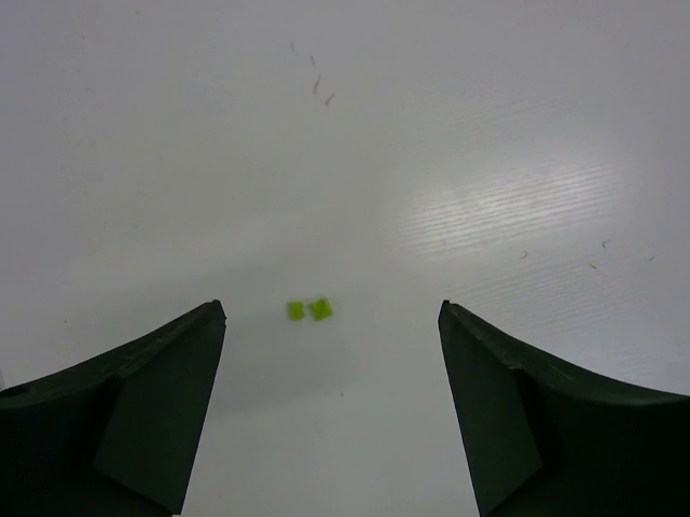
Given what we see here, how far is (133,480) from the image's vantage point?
8.6cm

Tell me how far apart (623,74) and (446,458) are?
36.8 centimetres

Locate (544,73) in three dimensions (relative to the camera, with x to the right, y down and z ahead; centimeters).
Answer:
(17.0, -16.0, 36.2)

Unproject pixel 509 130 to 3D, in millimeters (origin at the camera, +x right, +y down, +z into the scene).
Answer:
(139, -111, 365)

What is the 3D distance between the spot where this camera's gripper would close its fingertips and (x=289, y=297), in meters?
0.230

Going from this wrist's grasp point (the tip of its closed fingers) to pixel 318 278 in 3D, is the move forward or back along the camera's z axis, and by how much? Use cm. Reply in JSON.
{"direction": "forward", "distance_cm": 22.4}

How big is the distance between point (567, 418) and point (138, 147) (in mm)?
403

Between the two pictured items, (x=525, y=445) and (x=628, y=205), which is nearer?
(x=525, y=445)

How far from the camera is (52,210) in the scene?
1.248 ft

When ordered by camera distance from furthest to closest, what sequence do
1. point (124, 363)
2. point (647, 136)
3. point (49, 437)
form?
point (647, 136)
point (124, 363)
point (49, 437)

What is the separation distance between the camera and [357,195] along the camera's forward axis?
0.370 meters

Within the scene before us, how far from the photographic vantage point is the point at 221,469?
1.246 ft

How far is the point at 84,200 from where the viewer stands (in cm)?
37.9

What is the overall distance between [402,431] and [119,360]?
0.325m

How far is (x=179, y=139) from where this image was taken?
374 millimetres

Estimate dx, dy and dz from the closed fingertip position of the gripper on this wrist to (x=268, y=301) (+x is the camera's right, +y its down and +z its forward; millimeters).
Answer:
(-64, 19, 226)

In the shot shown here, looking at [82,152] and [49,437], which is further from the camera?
[82,152]

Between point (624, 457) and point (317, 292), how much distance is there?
0.325 m

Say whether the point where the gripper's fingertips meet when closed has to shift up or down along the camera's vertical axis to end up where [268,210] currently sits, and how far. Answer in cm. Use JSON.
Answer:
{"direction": "up", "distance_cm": 6.1}

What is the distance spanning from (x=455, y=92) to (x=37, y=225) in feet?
1.293

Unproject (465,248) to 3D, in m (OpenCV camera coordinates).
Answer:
(0.101, -0.009, 0.368)

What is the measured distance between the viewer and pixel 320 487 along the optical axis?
37.6cm

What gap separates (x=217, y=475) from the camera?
380 mm

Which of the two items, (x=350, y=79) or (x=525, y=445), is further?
(x=350, y=79)

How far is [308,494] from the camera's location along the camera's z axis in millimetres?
377

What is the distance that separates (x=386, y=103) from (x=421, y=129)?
1.48 inches

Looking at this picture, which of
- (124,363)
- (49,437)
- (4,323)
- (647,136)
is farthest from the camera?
(4,323)
